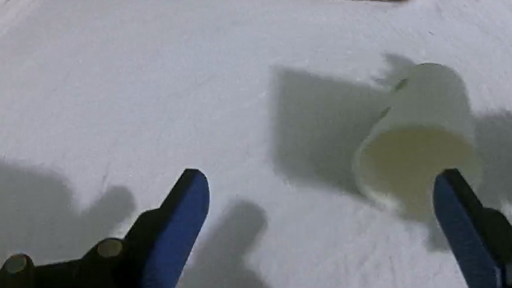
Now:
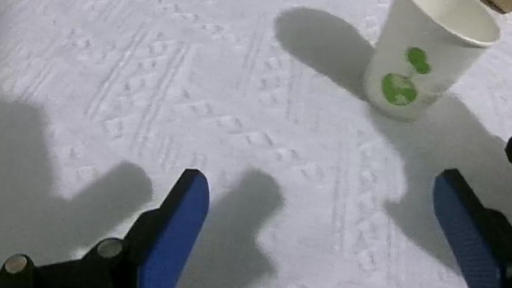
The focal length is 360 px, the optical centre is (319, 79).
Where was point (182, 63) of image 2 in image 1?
[167, 139]
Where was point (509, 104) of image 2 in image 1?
[497, 90]
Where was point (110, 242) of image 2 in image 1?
on the gripper
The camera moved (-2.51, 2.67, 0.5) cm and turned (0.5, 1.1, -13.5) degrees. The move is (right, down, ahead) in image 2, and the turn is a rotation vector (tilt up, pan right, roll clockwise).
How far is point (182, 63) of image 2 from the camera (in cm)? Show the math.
In image 1: (167, 139)
Lens distortion: too large to triangulate
Estimated depth: about 21.2 cm
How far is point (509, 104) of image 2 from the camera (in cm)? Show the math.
In image 1: (497, 90)
Lens distortion: too large to triangulate
Estimated depth: about 30.1 cm
